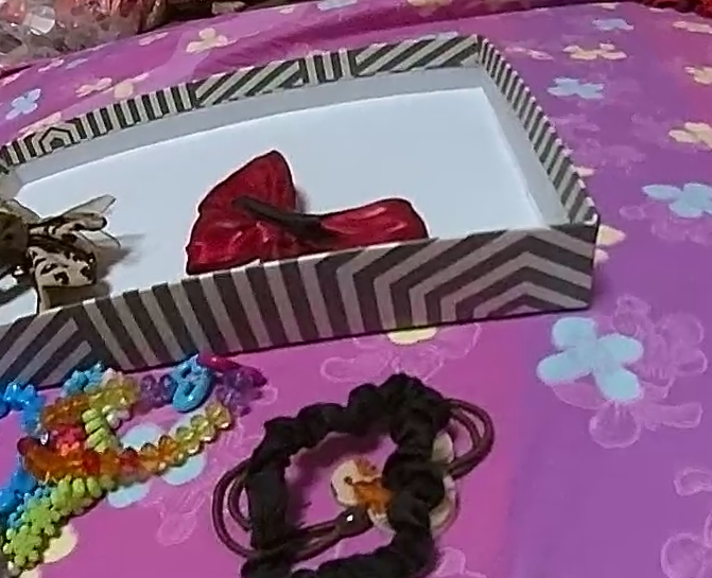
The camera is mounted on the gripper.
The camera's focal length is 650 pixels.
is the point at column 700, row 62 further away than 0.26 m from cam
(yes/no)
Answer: Yes.
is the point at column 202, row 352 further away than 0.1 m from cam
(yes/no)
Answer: Yes.
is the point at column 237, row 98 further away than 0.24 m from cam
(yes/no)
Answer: Yes.
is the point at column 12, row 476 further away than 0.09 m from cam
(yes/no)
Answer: Yes.
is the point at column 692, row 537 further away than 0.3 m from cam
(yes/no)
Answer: No.
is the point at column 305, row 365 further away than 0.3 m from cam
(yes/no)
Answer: No.
